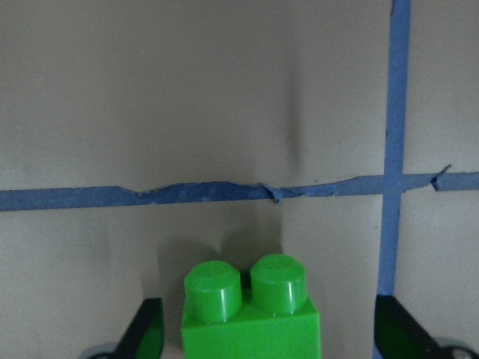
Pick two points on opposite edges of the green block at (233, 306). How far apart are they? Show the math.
Actual size ≈ 6.0 cm
Endpoints: (185, 306), (314, 306)
Size in pixels = 314 - 185 = 129 px
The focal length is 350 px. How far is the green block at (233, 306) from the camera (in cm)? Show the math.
Depth = focal length × actual size / size in pixels = 350 × 6.0 / 129 = 16.3 cm
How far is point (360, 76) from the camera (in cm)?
16.8
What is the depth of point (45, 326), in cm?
18.1
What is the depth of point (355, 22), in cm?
16.2
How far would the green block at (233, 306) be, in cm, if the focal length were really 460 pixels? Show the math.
Depth = focal length × actual size / size in pixels = 460 × 6.0 / 129 = 21.4 cm
